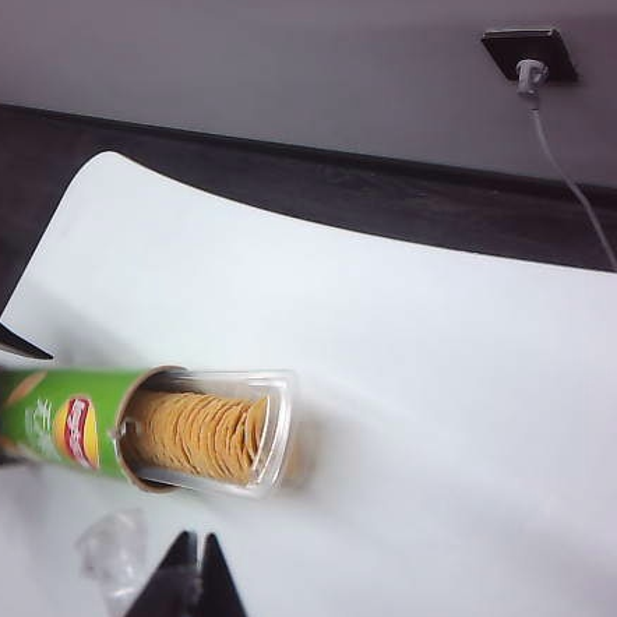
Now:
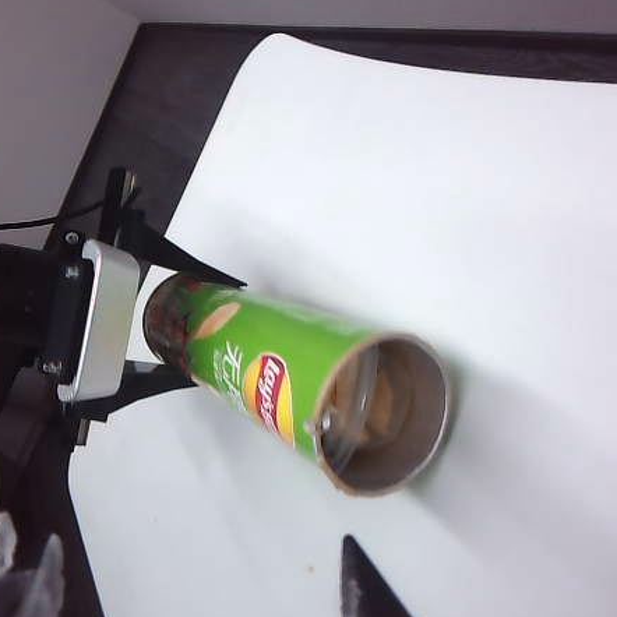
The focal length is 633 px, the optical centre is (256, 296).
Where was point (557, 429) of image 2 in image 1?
[361, 518]
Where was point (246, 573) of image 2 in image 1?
out of view
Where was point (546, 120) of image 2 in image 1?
[342, 260]
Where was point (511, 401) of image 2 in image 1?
[325, 495]
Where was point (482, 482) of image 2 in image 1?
[304, 569]
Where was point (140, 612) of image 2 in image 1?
out of view
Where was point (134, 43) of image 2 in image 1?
out of view
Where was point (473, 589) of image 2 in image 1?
out of view
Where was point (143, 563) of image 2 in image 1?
out of view
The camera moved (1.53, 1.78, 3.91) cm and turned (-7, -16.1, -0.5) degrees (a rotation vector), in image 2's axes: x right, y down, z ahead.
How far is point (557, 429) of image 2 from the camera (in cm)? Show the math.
Match in image 1: (361, 518)
Lens distortion: small
Corrected for the turn = (361, 518) rotated by (7, 16.1, 0.5) degrees = (549, 451)
Shift in y = 451 - 429 = 22 px
Pixels from centre = 451 - 296 = 155 px
Depth = (focal length * move down - pixels from centre * move ahead) / shift = (633 * 1.78 - 155 * 3.91) / 22 = (1126.74 - 606.05) / 22 = 520.69 / 22 = 23.7 cm
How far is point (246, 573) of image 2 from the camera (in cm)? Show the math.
Match in image 1: out of view, so can't triangulate
Depth ≈ 36.3 cm
